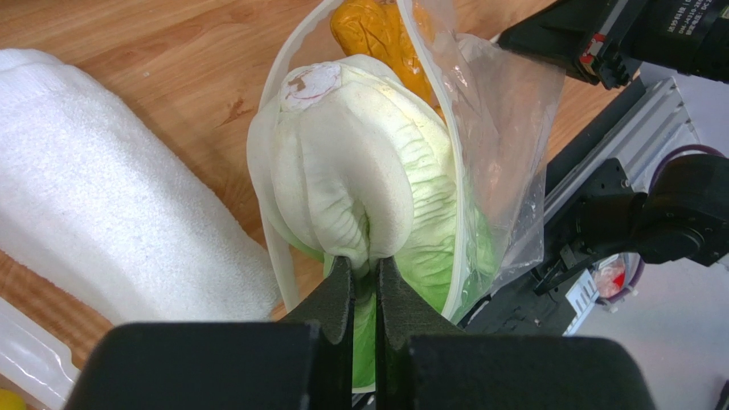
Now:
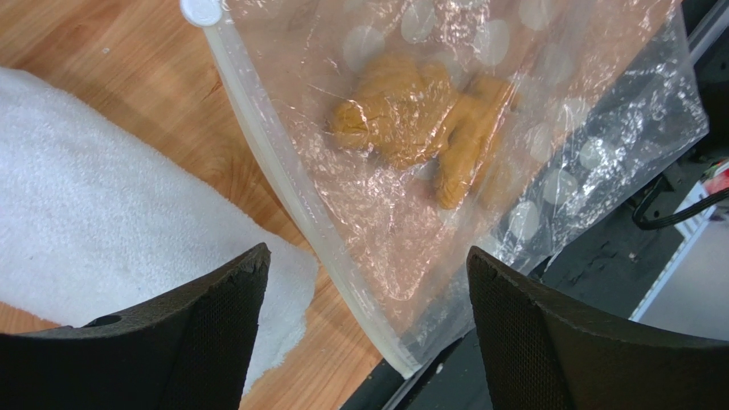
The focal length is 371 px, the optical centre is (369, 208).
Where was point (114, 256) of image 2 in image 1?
[133, 226]
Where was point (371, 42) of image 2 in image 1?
hidden
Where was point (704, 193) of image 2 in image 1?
[591, 280]
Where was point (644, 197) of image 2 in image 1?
[547, 272]
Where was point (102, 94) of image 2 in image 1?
[133, 106]
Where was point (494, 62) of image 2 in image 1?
hidden
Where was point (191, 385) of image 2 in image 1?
on the gripper
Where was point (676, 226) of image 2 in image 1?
[571, 302]
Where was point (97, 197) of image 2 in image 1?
[131, 177]
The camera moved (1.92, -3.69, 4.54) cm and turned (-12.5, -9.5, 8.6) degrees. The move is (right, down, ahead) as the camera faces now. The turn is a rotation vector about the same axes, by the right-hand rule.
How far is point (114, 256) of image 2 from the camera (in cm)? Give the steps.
In image 1: (133, 226)
Lens distortion: small
Without the rotation = (133, 226) rotated by (12.5, 9.5, -8.6) degrees = (210, 175)
Shift in x = 210 - 114 = 96 px
Pixels from centre = 210 - 369 = -159 px
Depth = (focal length * move right - pixels from centre * move ahead) / shift = (371 * 1.92 - (-159) * 4.54) / 96 = (712.32 - (-721.86)) / 96 = 1434.18 / 96 = 14.9 cm
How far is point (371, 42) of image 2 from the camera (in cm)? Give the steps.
In image 1: hidden, so can't triangulate
Estimated depth ≈ 24.1 cm
